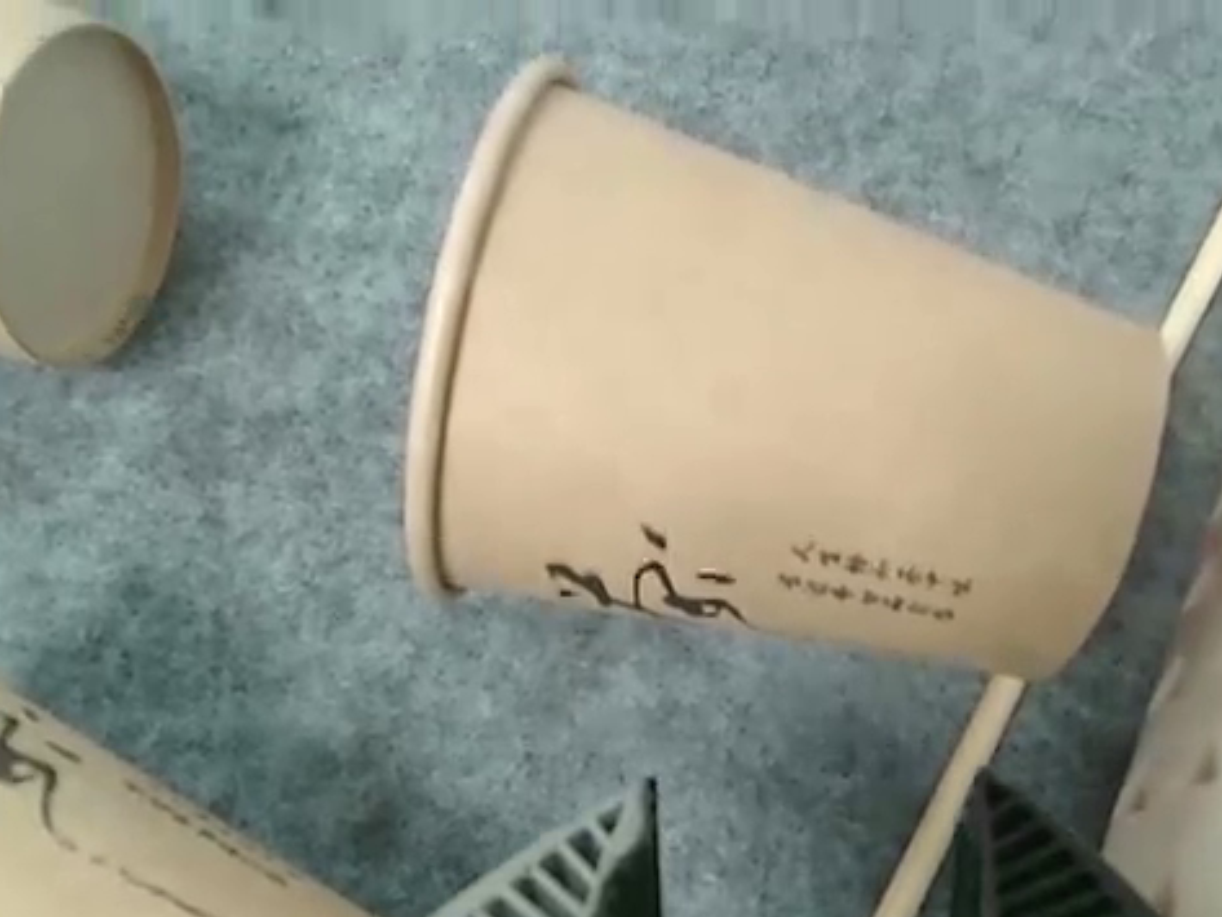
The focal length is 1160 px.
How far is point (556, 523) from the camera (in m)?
0.142
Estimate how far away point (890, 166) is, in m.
0.219
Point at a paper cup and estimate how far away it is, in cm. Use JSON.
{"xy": [789, 417], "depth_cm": 13.6}
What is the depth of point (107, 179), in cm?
18.7
